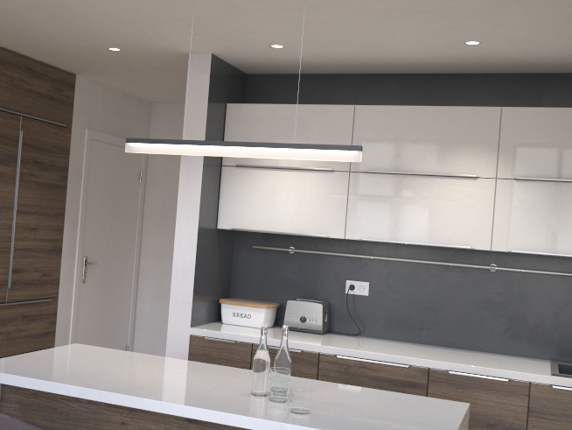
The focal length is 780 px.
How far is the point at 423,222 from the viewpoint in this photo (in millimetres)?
4494

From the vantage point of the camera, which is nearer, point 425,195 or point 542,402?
point 542,402

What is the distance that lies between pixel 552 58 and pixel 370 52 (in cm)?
96

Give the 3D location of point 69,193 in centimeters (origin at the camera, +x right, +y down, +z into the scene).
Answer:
(-160, -16, 564)

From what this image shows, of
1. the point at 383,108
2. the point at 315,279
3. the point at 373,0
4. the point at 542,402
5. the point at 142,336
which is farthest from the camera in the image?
the point at 142,336

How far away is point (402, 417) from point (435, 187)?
1959 millimetres

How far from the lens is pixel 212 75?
467cm

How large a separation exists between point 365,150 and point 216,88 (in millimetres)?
980

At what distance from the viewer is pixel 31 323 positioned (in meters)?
5.30

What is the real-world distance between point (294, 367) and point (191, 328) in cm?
67

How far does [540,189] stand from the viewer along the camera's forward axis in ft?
14.2

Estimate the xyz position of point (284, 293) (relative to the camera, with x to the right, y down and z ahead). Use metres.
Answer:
(-0.01, 0.51, 5.06)

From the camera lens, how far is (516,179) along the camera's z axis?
4.35 meters

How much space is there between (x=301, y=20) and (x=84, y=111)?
2525 millimetres

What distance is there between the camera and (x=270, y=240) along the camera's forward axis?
5109mm

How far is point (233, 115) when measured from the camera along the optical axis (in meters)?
4.88

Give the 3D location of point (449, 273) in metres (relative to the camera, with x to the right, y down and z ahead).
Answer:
(0.98, 0.35, 4.76)

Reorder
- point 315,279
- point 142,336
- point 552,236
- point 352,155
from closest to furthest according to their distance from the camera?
point 352,155 → point 552,236 → point 315,279 → point 142,336

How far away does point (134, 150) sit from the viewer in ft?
10.5

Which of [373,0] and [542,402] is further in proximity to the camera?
[542,402]

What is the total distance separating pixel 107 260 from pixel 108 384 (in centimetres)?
344

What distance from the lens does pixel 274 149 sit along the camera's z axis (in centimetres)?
300
